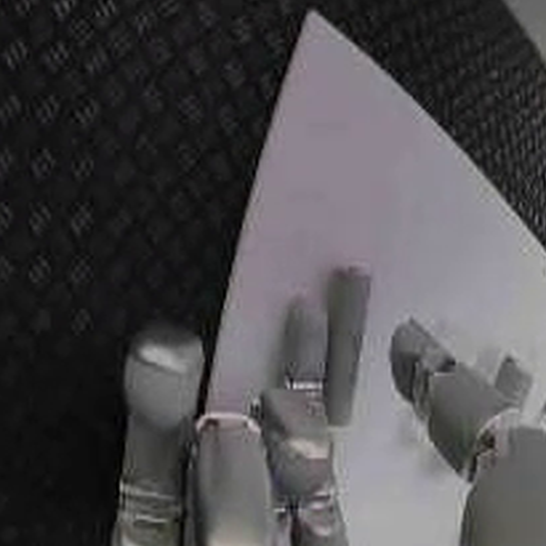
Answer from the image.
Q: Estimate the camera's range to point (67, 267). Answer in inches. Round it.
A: Maybe 4 in.
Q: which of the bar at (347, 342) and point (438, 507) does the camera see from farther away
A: I'd go with point (438, 507).
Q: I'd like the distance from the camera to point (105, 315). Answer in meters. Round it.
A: Point (105, 315) sits about 0.11 m away.
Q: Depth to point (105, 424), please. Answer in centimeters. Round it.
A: Its depth is about 11 cm.
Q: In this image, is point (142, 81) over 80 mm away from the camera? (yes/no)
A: Yes
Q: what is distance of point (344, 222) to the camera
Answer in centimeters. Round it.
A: Somewhere near 14 cm.
